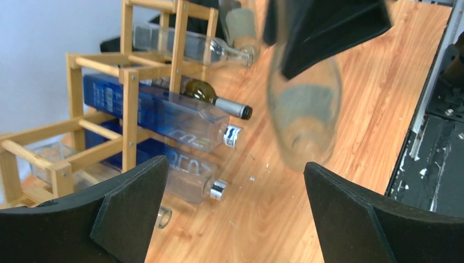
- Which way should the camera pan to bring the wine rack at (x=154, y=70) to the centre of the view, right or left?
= left
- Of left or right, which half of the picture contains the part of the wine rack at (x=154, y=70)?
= left
